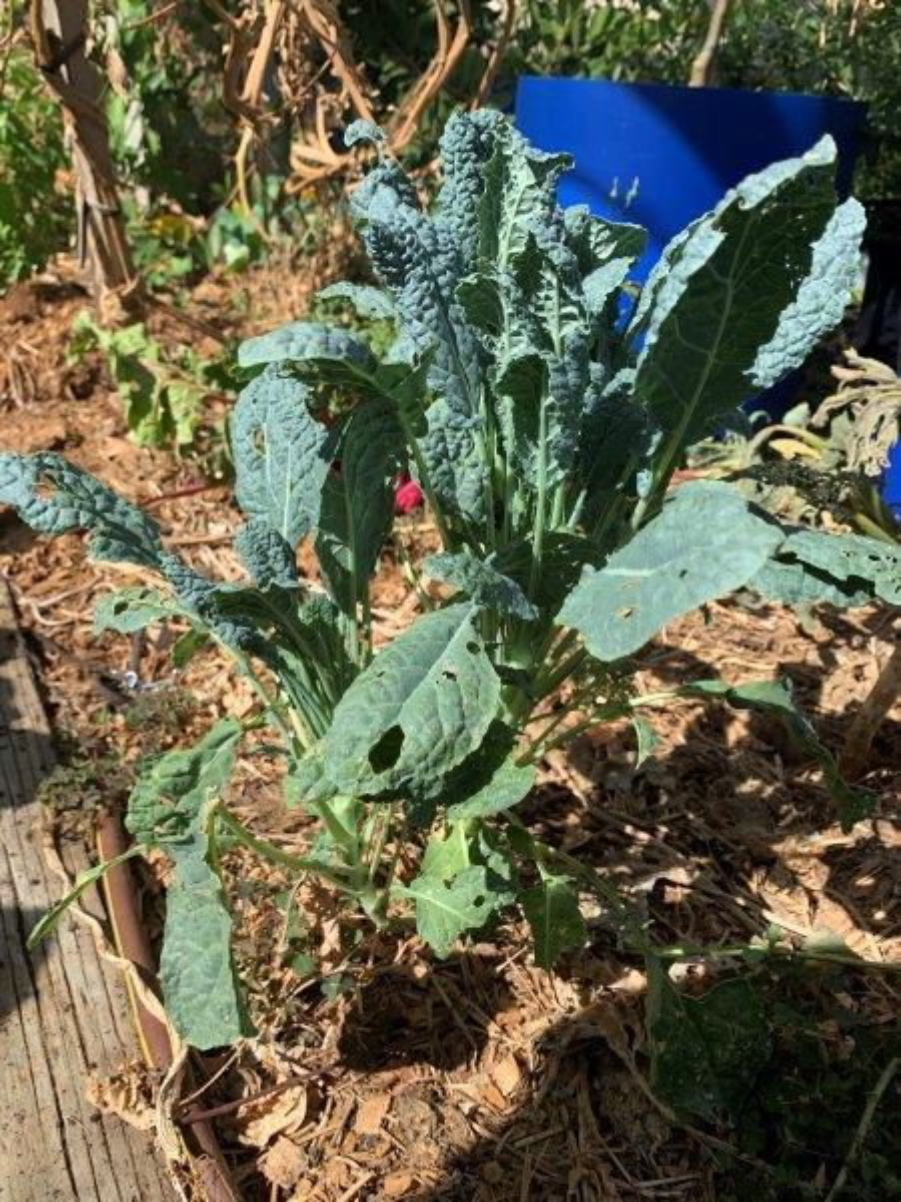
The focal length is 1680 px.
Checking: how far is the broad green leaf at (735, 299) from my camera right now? 1.17m
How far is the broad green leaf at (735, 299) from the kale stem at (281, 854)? 0.55m
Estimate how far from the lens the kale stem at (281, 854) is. 1.32m
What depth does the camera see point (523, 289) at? 1.20m
